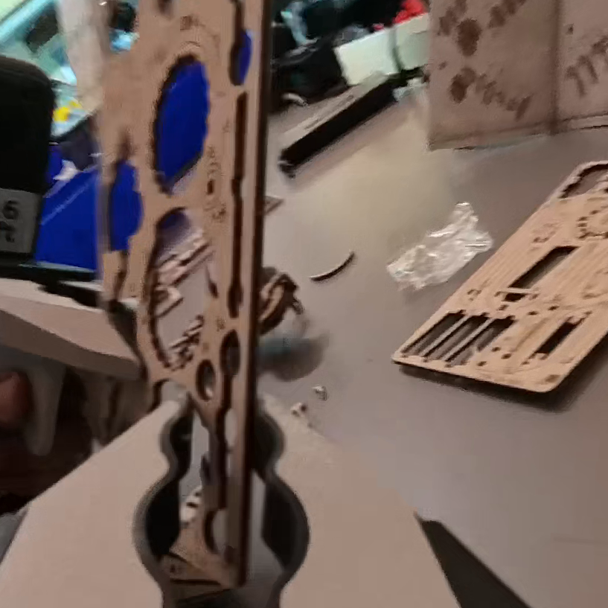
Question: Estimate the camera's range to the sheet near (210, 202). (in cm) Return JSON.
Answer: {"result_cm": 15.0}

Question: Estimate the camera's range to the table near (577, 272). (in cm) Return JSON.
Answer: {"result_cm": 30.7}

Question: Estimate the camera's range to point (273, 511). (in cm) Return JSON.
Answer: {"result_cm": 10.1}

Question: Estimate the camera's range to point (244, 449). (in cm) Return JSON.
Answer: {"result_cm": 12.9}

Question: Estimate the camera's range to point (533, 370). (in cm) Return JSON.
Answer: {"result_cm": 26.3}

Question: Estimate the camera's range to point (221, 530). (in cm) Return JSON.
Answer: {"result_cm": 13.8}

